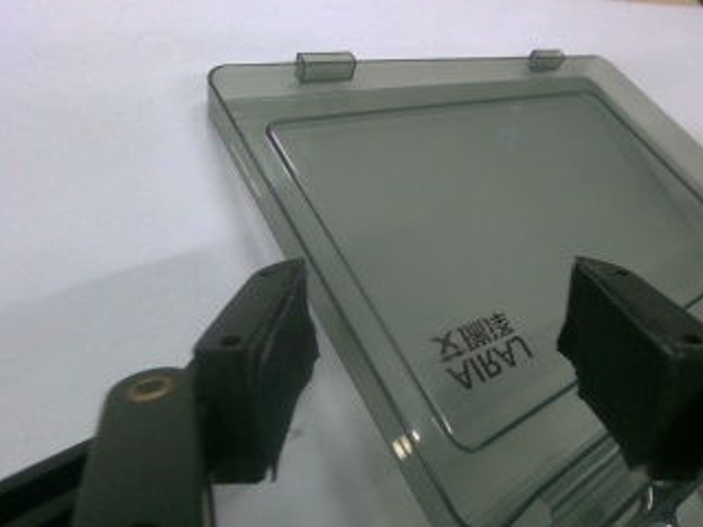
In the real scene, the spot at (291,196) and the spot at (451,416) are separated by 7.6 cm, point to point.
The image puts the spot at (469,170) at a depth of 17.2 cm.
The real-world distance between the spot at (552,449) and the spot at (34,359) is approximately 13.0 cm.
Along the camera's viewing axis, the spot at (451,416) is 12.7 cm out.
The spot at (449,468) is at a depth of 11.9 cm.
